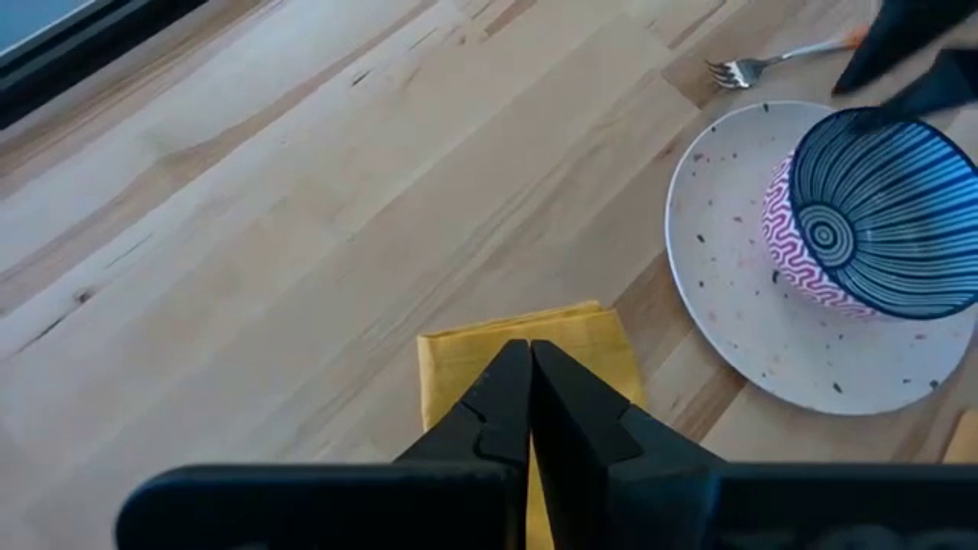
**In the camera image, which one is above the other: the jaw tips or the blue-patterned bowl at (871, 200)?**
In the camera image, the blue-patterned bowl at (871, 200) is above the jaw tips.

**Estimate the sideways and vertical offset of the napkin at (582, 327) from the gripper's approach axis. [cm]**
To center the napkin at (582, 327) on the tool axis, the gripper moves 3.9 centimetres to the right and 6.2 centimetres down.

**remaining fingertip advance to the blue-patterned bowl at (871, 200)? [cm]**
20.9 centimetres forward.

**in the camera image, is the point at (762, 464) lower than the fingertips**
Yes.

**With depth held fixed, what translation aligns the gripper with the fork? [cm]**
I'd say 16.0 centimetres to the right and 7.4 centimetres up.

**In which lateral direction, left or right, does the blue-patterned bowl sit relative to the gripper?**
From what I can see, right.

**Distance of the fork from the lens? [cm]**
Estimated at 34.6 centimetres.

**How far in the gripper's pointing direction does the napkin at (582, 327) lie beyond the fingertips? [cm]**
Around 15.0 centimetres forward.

